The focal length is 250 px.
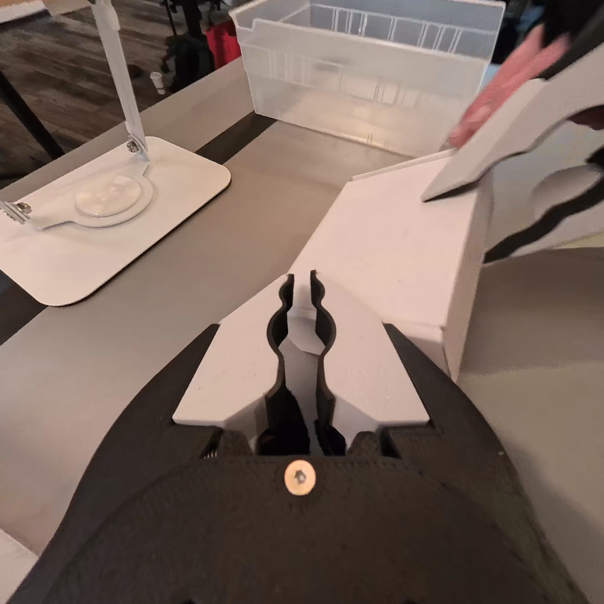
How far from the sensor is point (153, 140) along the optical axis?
33.3 cm

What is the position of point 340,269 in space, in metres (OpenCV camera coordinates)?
(0.023, -0.019, 0.149)

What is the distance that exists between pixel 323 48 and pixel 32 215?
34.8 cm

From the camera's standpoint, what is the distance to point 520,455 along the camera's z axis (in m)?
0.163

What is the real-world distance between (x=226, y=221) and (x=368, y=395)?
0.246 m

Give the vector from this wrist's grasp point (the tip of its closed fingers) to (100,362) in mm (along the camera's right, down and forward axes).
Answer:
(-152, 61, 39)

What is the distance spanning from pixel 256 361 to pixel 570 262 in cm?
32.3

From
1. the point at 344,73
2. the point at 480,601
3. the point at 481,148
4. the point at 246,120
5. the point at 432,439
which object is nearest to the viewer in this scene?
the point at 480,601

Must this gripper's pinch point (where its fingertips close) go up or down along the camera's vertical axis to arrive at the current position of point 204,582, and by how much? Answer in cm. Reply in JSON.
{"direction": "down", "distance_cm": 5.7}

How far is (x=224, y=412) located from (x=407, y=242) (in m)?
0.124

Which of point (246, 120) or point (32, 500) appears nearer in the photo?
point (32, 500)

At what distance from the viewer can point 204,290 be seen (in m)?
0.223

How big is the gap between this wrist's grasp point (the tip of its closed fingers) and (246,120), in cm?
34.2

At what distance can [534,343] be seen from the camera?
202mm

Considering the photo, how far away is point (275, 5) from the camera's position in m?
0.338

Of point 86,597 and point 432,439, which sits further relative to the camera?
point 432,439

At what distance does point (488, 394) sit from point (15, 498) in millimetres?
309

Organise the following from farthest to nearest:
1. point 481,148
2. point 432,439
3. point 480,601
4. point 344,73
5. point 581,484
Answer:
point 344,73 → point 581,484 → point 481,148 → point 432,439 → point 480,601

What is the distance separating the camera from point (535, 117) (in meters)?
0.116

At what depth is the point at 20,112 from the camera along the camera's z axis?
1.208 metres

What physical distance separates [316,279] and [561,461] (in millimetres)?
198

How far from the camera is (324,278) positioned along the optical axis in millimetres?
123

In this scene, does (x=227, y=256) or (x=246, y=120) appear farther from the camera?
(x=246, y=120)

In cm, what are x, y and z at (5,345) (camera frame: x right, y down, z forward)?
(-22.9, 3.4, 19.6)

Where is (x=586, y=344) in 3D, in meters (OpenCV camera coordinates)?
(0.227, 0.034, 0.202)

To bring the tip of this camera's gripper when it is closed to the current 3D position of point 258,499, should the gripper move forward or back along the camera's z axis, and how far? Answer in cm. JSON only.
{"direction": "back", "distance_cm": 10.5}

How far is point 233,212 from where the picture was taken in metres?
0.273
